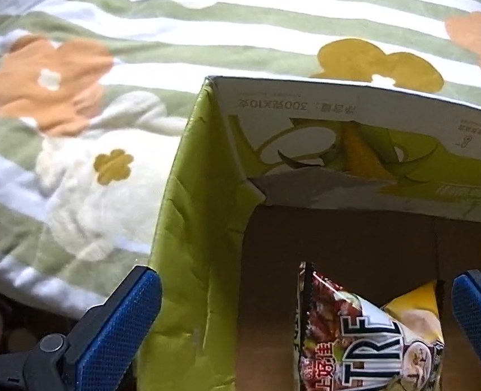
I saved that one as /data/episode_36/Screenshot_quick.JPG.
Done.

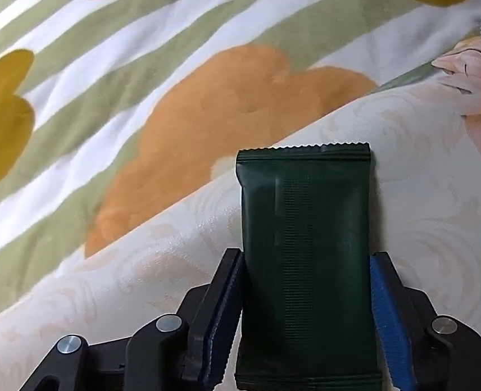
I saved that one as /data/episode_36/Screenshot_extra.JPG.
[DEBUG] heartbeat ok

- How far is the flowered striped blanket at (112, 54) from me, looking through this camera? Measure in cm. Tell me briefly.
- Roughly 41.1 cm.
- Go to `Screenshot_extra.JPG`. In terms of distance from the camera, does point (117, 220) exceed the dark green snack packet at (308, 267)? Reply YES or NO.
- YES
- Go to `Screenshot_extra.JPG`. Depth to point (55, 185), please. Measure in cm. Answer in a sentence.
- Its depth is about 35.8 cm.
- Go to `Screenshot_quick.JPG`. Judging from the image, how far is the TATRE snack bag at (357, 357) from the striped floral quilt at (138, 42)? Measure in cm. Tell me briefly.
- Best guess: 64.5 cm.
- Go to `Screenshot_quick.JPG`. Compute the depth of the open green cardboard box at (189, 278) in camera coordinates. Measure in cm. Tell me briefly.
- Somewhere near 16.3 cm.
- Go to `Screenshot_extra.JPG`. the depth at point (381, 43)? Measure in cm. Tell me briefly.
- Roughly 29.1 cm from the viewpoint.
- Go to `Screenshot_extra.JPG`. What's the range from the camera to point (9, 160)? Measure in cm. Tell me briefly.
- Roughly 38.5 cm from the viewpoint.
